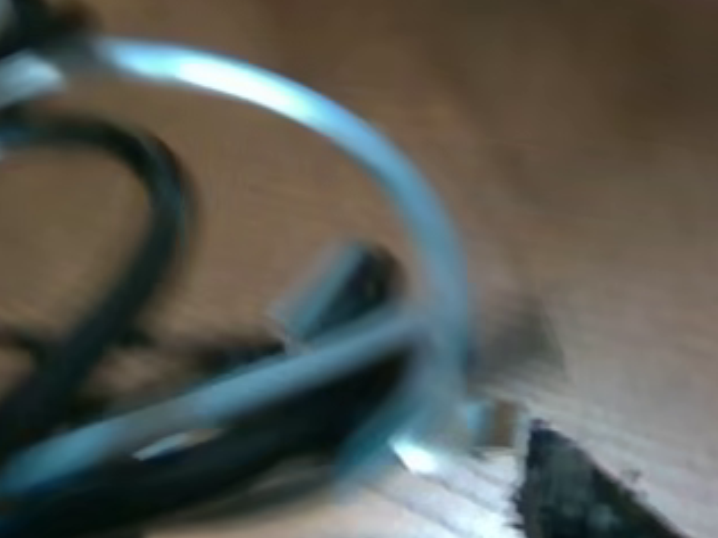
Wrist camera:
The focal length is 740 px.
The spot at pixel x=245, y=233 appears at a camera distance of 11.1 inches.
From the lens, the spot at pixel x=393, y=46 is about 10.0 inches away.
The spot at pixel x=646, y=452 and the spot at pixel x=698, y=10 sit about 4.8 inches from each other.
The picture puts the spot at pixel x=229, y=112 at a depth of 11.3 inches.
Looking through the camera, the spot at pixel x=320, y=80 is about 10.5 inches away.
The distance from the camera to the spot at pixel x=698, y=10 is 8.2 inches.
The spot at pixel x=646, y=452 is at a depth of 8.2 inches.
